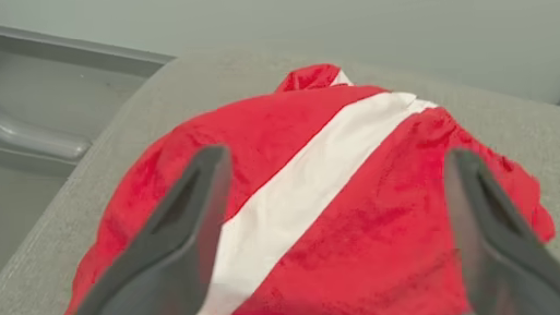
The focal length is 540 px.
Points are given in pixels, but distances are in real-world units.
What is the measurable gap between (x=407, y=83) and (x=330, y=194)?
0.685 ft

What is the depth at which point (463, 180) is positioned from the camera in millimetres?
94

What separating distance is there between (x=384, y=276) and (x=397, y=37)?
55.0 centimetres

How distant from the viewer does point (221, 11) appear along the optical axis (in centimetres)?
78.4

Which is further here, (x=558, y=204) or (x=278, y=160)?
(x=558, y=204)

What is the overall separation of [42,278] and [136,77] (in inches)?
24.86

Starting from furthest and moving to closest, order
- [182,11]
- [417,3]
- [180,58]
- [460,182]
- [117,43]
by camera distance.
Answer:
[117,43], [182,11], [417,3], [180,58], [460,182]

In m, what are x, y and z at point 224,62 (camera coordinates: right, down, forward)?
(-0.048, -0.083, 0.461)

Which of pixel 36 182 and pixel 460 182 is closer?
pixel 460 182

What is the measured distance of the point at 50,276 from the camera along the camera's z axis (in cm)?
33.3

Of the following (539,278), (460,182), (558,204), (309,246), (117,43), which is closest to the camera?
(539,278)

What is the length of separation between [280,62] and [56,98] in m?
0.578

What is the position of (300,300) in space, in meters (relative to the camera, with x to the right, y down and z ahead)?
(0.010, 0.066, 0.251)

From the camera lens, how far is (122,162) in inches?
15.29

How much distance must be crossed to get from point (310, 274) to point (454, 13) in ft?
1.787

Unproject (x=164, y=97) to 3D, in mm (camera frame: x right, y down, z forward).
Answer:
(-93, -49, 436)

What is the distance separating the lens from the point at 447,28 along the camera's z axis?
2.325 ft

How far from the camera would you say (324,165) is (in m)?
0.269

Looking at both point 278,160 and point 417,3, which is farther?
point 417,3

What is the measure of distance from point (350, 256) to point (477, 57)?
1.844 ft

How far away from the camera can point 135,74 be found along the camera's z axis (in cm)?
92.1

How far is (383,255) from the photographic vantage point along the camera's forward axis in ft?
0.851

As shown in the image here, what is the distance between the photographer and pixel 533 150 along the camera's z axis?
0.380 m
